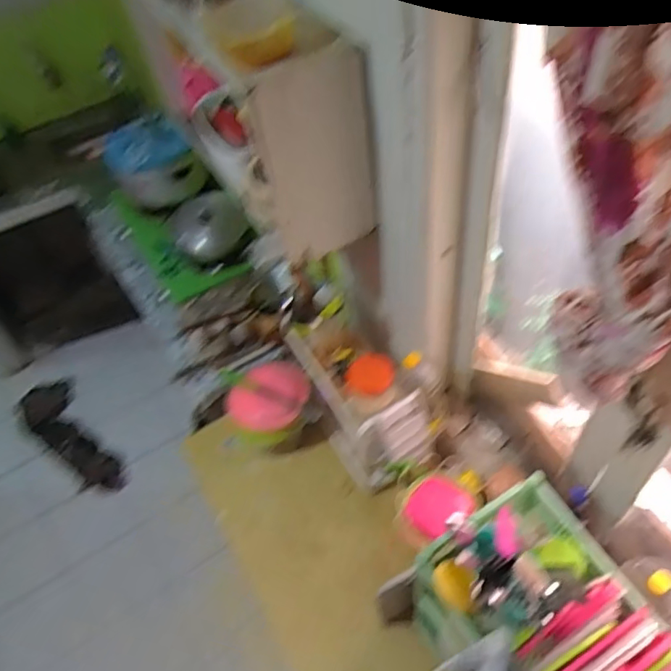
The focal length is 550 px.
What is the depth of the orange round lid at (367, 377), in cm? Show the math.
Opposite edges: (344, 374), (396, 374)
Real span ≈ 11.7 cm
Apparent span = 396 - 344 = 52 px
Distance = focal length × real span / apparent span = 550 × 11.7 / 52 = 123.8 cm
